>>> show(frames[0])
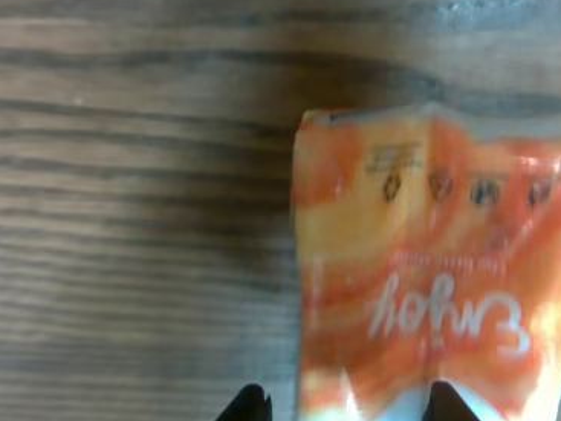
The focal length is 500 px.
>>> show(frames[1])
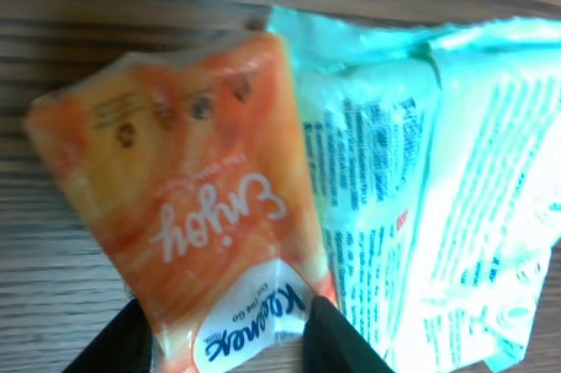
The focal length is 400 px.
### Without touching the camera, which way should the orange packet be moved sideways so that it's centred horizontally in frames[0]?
left

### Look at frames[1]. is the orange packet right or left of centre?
left

